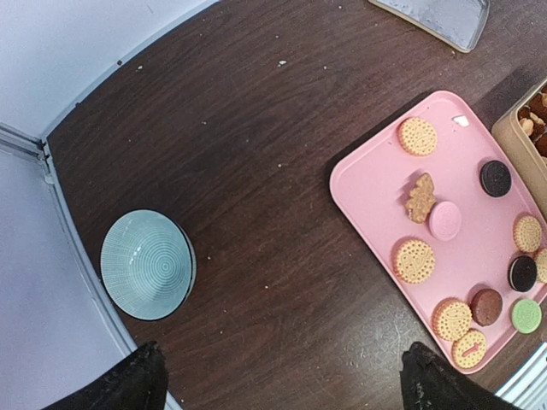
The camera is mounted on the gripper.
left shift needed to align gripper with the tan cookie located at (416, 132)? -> No
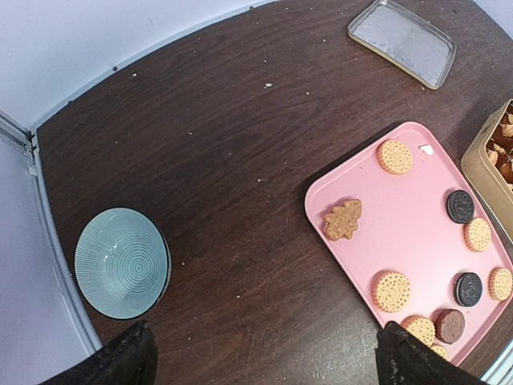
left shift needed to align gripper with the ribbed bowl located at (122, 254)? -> Yes
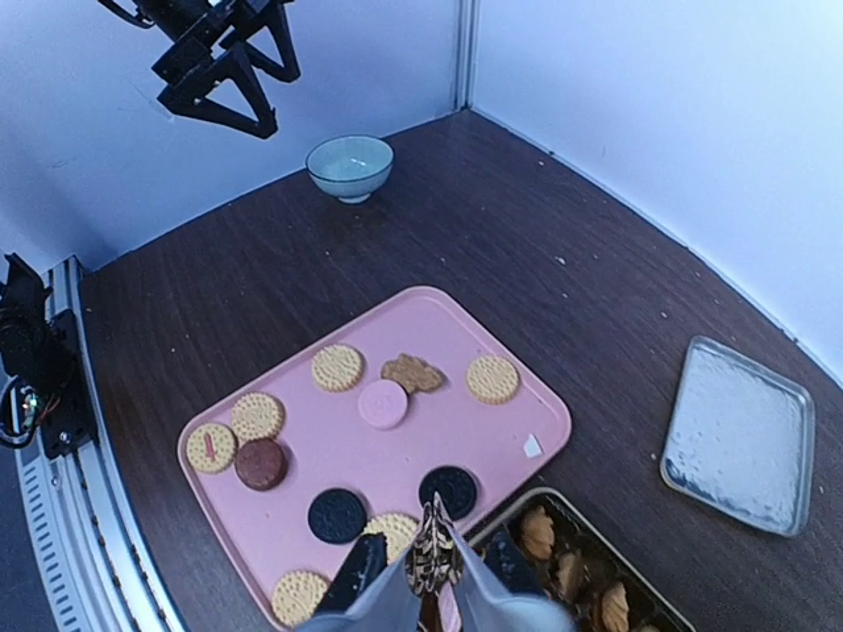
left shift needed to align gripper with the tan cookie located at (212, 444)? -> Yes
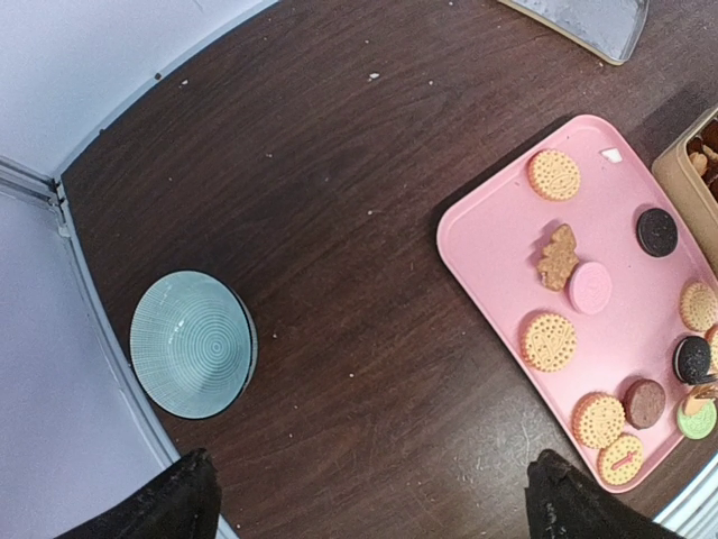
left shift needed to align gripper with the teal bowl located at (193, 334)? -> Yes
